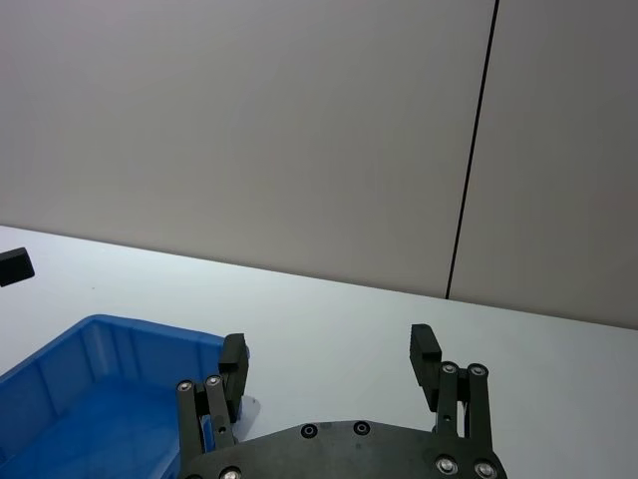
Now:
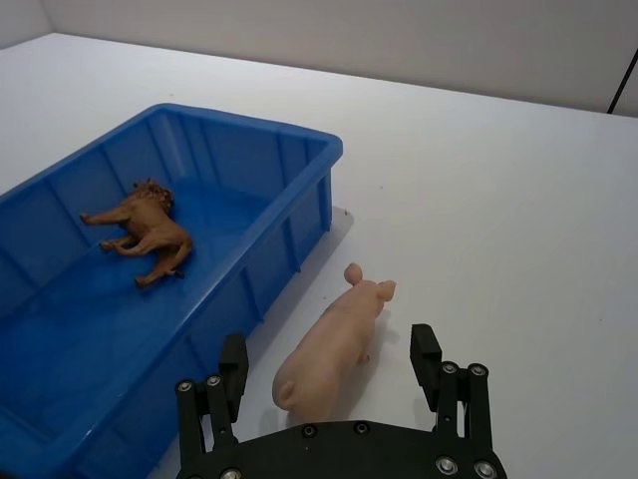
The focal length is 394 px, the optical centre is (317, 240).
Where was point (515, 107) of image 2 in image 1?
[382, 296]
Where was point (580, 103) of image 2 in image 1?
[426, 291]
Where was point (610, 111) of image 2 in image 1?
[447, 297]
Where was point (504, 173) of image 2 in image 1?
[377, 354]
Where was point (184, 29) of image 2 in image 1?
[109, 227]
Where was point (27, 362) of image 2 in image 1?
out of view
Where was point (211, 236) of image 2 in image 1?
[134, 435]
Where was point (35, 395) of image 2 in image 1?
out of view
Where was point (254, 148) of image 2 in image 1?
[177, 352]
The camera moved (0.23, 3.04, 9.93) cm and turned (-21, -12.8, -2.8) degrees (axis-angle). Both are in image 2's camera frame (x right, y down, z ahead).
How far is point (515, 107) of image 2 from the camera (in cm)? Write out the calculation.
Same point in image 1: (382, 296)
Lens distortion: small
Corrected for the turn = (382, 296) rotated by (21, 12.8, 2.8) degrees = (481, 154)
Disparity in y = 154 - 107 = 47 px
Pixels from centre = 154 - 240 = -86 px
Depth = (focal length × move down - pixels from centre × move ahead) / disparity = (394 × 3.04 - (-86) × 9.93) / 47 = (1197.76 - (-853.98)) / 47 = 2051.74 / 47 = 43.7 cm
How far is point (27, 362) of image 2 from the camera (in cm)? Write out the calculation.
Same point in image 1: out of view, so can't triangulate
Depth by eye ≈ 24.0 cm
